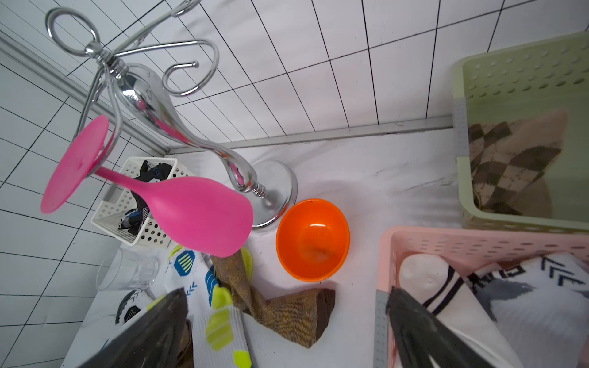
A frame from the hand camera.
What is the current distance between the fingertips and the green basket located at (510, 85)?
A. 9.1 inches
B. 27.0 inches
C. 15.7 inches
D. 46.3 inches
C. 15.7 inches
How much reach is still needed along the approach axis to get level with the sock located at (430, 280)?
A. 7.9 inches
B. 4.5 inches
B. 4.5 inches
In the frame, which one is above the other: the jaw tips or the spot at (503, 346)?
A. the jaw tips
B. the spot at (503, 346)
A. the jaw tips
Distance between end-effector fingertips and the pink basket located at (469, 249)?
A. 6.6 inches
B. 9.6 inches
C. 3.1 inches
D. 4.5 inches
B. 9.6 inches
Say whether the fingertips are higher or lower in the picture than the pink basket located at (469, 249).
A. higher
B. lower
B. lower
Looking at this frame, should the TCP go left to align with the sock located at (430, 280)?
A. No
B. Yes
A. No
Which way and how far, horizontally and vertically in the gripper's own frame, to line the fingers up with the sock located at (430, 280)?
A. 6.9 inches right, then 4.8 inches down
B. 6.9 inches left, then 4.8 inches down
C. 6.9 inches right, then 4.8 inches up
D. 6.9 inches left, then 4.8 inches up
A. 6.9 inches right, then 4.8 inches down
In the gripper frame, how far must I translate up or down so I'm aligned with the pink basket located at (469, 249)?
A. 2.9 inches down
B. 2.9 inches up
A. 2.9 inches down
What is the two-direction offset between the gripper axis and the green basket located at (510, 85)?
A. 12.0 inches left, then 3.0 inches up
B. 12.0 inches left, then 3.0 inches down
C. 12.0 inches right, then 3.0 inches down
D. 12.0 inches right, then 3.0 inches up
D. 12.0 inches right, then 3.0 inches up
